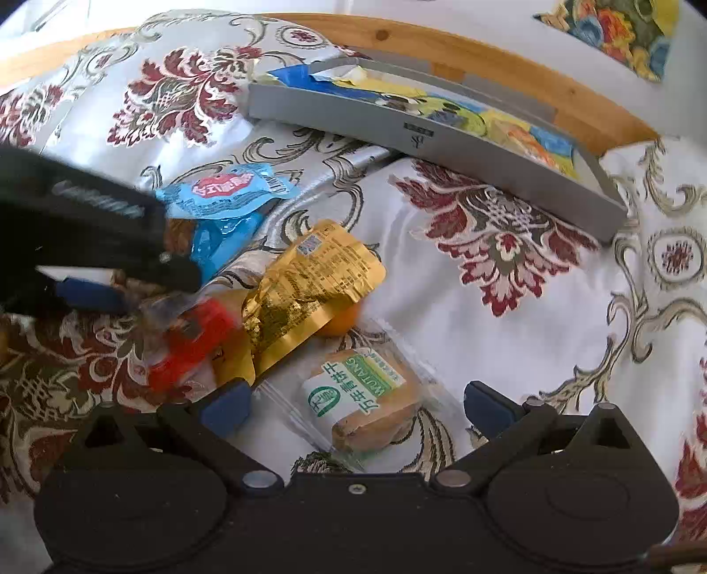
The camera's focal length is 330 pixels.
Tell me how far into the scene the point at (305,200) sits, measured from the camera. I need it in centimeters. ~21 centimeters
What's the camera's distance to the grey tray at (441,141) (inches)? ~9 inches
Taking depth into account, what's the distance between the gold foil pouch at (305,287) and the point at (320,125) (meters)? ~0.17 meters
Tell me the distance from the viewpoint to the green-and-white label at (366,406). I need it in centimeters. ~12 centimeters
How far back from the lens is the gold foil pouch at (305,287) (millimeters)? ~165 millimeters
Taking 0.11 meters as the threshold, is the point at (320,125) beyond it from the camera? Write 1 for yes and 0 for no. 1
